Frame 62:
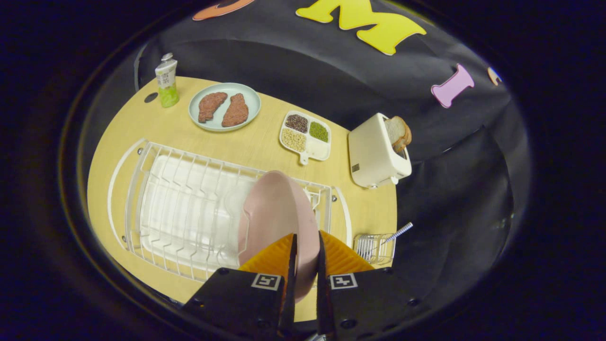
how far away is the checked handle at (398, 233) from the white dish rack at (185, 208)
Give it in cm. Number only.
49.5
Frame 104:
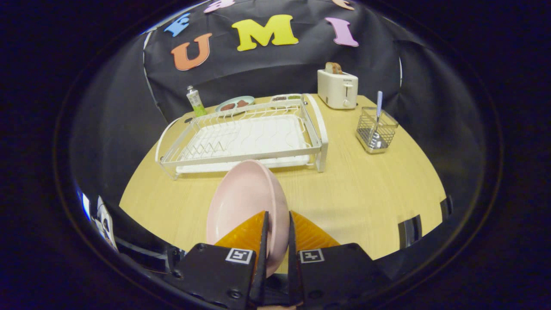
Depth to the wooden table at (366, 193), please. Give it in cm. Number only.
22.3
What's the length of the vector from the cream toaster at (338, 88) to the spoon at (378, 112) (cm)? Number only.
20.4
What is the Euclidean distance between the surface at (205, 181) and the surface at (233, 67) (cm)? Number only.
73.2
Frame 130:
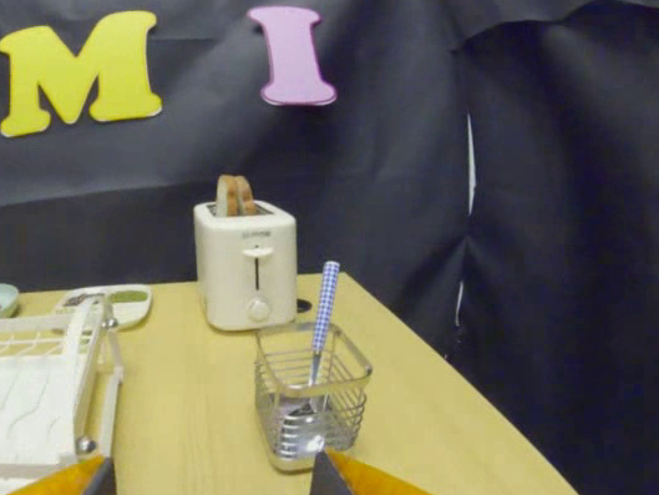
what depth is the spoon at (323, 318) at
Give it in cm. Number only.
31.2
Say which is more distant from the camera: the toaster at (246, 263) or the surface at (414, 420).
toaster at (246, 263)
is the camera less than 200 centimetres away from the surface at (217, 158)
Yes
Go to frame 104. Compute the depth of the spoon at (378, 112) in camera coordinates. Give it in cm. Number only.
27.4
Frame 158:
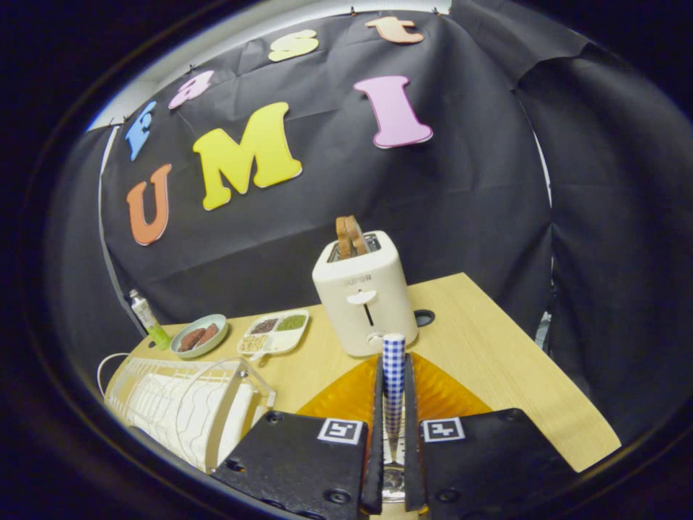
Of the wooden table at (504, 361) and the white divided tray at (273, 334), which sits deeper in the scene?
white divided tray
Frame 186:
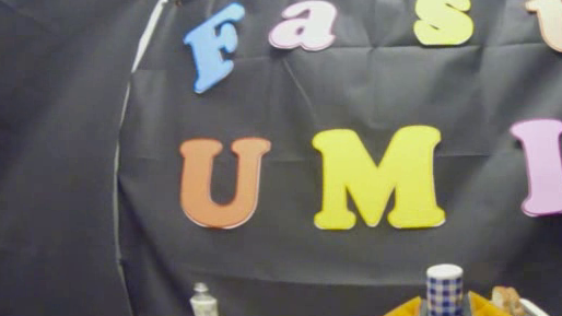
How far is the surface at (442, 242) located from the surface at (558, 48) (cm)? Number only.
75.5
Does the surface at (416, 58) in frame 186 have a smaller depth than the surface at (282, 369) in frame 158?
No
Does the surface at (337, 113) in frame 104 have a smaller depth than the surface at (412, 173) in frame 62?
Yes
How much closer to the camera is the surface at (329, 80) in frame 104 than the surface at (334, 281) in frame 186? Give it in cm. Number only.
45.4
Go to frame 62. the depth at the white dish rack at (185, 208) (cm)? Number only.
23.1
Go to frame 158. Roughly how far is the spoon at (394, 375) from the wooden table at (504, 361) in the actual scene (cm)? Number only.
20.9
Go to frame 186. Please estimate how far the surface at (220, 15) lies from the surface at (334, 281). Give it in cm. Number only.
110.9
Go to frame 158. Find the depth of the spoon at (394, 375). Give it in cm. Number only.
11.0
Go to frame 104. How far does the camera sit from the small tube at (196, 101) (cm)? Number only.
52.8
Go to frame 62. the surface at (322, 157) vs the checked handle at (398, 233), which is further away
surface at (322, 157)
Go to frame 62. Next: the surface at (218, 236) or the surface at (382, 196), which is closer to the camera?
surface at (218, 236)
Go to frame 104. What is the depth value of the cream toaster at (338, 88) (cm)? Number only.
40.2
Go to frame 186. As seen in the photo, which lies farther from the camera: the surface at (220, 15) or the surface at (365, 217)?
surface at (220, 15)
